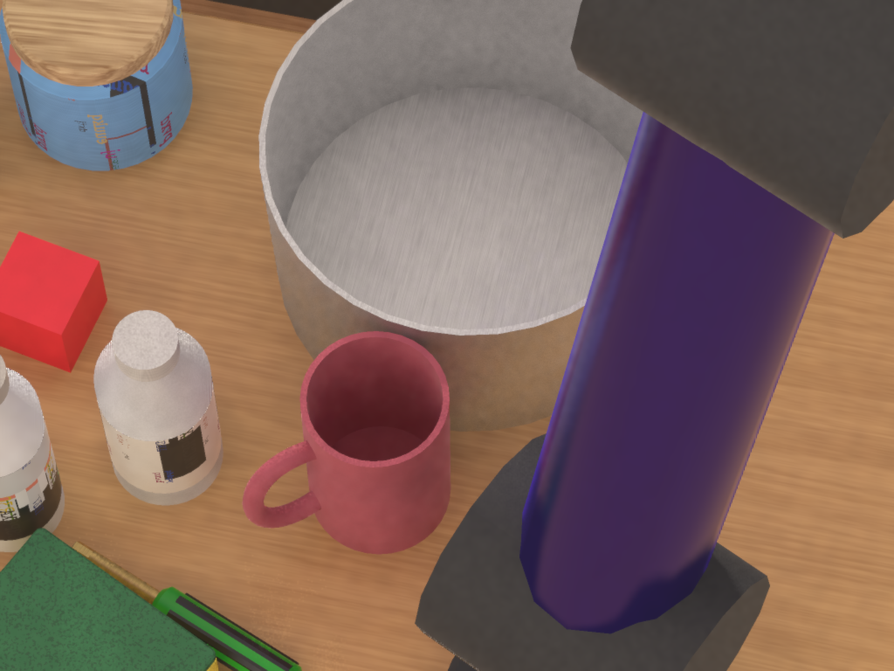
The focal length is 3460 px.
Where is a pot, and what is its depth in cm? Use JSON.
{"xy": [445, 190], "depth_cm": 174.6}
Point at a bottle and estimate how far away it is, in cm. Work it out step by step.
Position in the image: (158, 410)
Edges: (101, 417), (214, 398)
Apparent size = √((214 - 101)² + (417 - 398)²) = 115 px
True size ≈ 5.3 cm
Distance = focal length × true size / apparent size = 3460 × 5.3 / 115 = 159.5 cm
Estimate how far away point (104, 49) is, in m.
1.67
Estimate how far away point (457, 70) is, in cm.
175.6
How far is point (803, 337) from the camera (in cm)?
171.4
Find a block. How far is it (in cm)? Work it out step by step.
Position in the image: (49, 300)
Edges: (26, 356), (66, 249)
Apparent size = √((66 - 26)² + (356 - 249)²) = 114 px
True size ≈ 5.9 cm
Distance = focal length × true size / apparent size = 3460 × 5.9 / 114 = 179.1 cm
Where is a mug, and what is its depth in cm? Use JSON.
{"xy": [368, 421], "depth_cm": 168.4}
